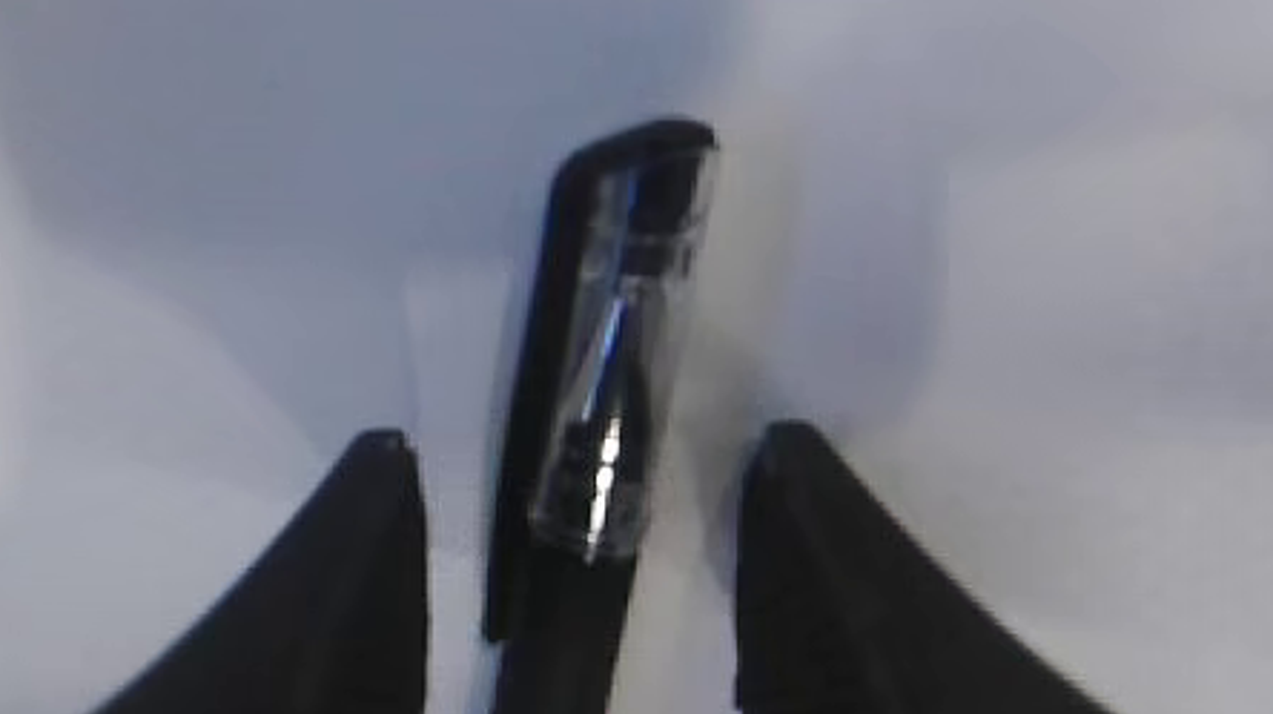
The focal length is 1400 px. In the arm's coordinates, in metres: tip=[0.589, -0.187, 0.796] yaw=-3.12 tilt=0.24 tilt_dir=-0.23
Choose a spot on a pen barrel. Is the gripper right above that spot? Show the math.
Pen barrel: at (560, 655)
Going straight down, the gripper lands at: (572, 466)
Gap right in the image ~ 0.001 m
Gap up in the image ~ -0.011 m
Image right, in the arm's axes = (cos(yaw), sin(yaw)) = (cos(-3.12), sin(-3.12)) = (-1.000, -0.022)
Image up, in the arm's axes = (-sin(yaw), cos(yaw)) = (0.022, -1.000)
Move = gap right * image right + gap up * image up = 0.001 * (-1.000, -0.022) + (-0.011) * (0.022, -1.000) = (-0.001, 0.011) m
New position = tip + move = (0.589, -0.187) + (-0.001, 0.011) = (0.588, -0.176) m
Distance to move = sqrt((-0.001)**2 + 0.011**2) = 0.011 m
Lined up (within 0.02 m)? 0.011 < 0.02, so yes
